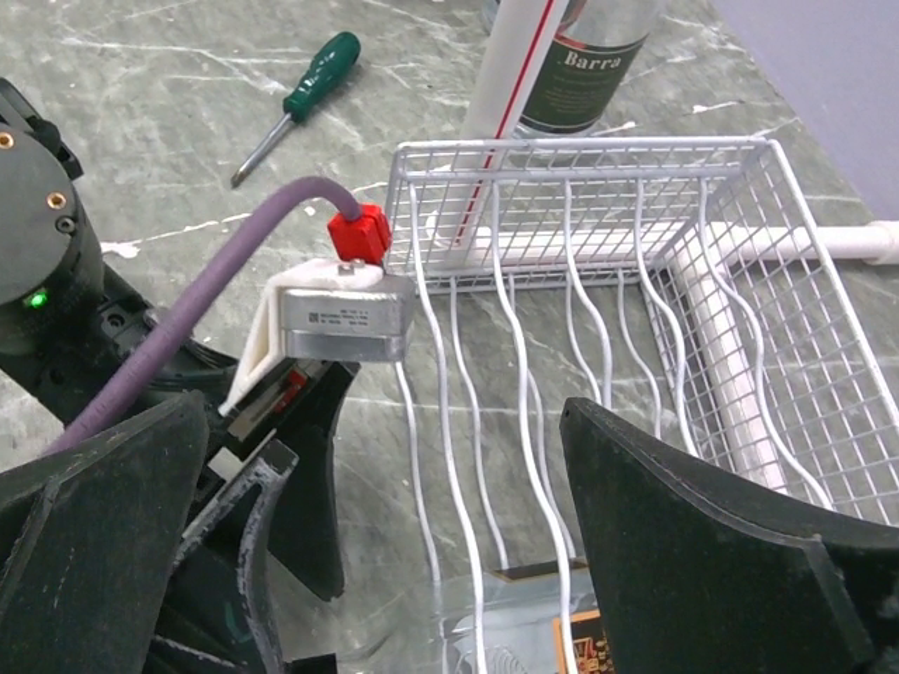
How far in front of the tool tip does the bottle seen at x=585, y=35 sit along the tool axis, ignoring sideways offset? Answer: That'd be 0.306 m.
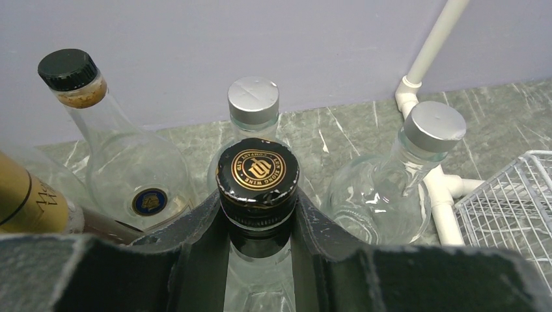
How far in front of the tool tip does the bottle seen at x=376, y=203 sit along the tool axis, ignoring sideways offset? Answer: That'd be 0.041 m.
